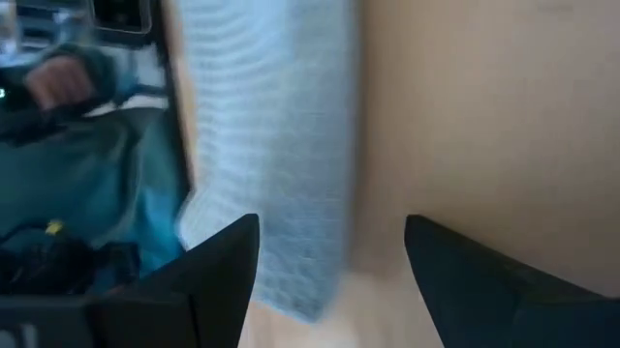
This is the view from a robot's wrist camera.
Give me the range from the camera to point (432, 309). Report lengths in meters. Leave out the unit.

0.091

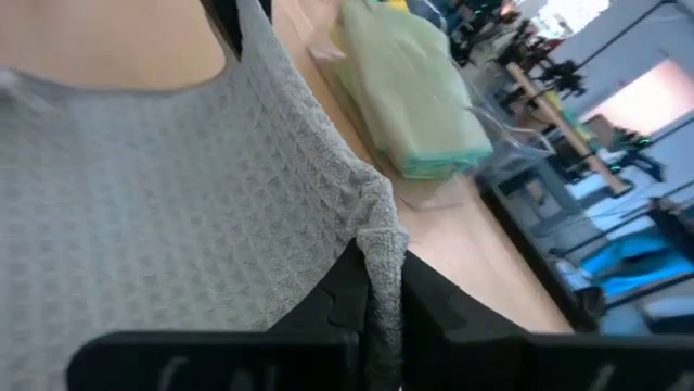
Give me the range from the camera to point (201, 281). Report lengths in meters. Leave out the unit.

0.145

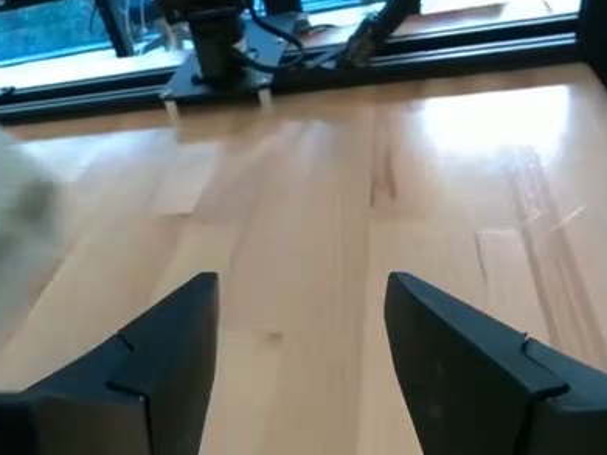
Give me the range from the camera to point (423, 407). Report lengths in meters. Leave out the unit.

0.091

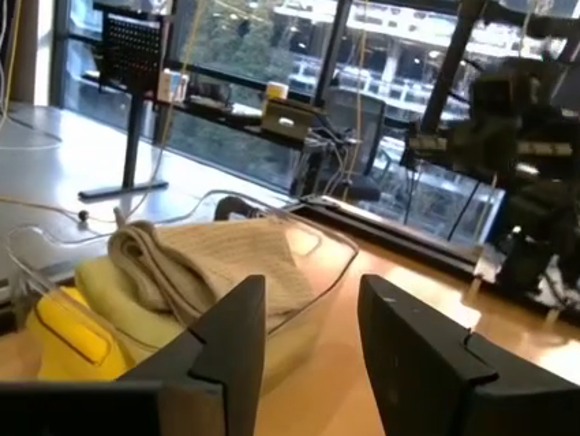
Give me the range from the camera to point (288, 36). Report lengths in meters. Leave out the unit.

3.733

